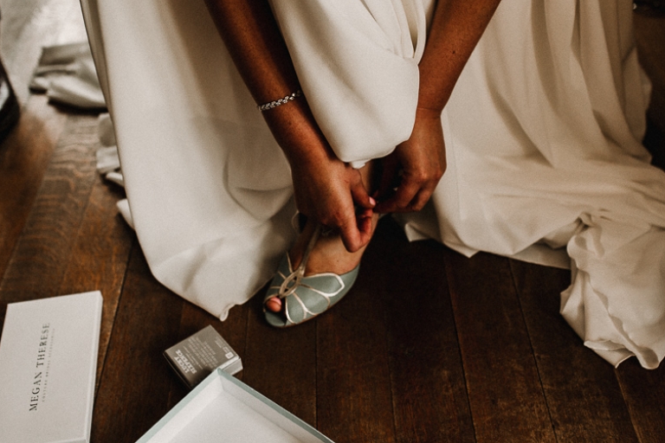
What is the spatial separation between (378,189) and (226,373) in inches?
15.8

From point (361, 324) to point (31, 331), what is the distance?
54 cm

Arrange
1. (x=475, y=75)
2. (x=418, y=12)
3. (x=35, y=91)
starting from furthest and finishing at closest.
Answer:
(x=35, y=91) > (x=475, y=75) > (x=418, y=12)

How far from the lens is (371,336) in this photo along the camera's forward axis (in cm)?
107

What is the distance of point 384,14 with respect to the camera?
2.86 feet

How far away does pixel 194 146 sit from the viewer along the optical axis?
1.12 meters

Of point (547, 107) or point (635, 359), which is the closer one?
point (635, 359)

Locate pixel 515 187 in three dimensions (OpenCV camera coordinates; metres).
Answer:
(0.34, -0.06, 1.19)

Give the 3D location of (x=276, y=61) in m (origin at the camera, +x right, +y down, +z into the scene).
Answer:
(-0.08, -0.23, 0.93)

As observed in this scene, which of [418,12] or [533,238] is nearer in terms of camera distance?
[418,12]

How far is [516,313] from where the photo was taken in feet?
3.57

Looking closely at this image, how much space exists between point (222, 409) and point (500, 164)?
67cm

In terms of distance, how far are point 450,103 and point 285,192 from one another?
0.34 m

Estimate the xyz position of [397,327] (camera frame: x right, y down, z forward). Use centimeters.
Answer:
(11, 18, 108)

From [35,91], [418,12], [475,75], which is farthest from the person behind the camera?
[35,91]

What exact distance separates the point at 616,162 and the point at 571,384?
47 cm

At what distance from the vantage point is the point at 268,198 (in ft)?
3.94

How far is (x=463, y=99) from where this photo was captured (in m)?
1.14

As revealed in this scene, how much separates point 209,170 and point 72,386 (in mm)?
419

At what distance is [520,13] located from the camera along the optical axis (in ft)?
3.51

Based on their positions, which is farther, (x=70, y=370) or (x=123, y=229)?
(x=123, y=229)

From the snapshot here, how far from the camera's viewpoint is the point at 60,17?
6.25 ft

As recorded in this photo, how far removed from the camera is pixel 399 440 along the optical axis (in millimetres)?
925
